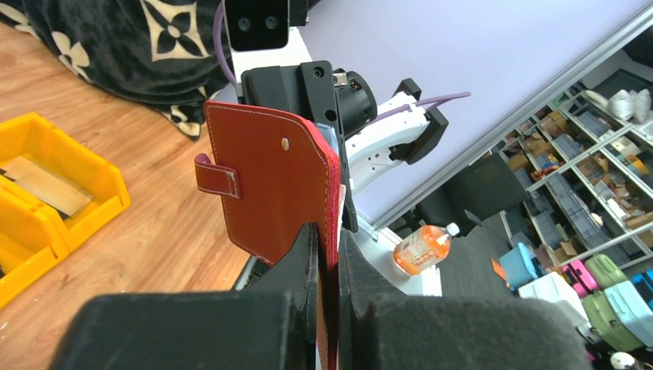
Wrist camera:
I want to know how far pixel [586, 89] is from the camera. Report lengths in meters.

about 5.61 m

Pixel [236, 172] and pixel [626, 122]: which of them is farther from the lens?

pixel [626, 122]

I'm trying to tell which is farther from the camera, pixel [590, 185] or pixel [473, 205].

pixel [590, 185]

How far does the camera sit from pixel [474, 216] in meters?

about 2.39 m

Please tell me the depth of pixel [599, 301] as seen from the camera. Report lengths in meters.

about 3.28 m

Judging from the image, how far is pixel [599, 301] from pixel [586, 89] in meters?

about 4.03 m

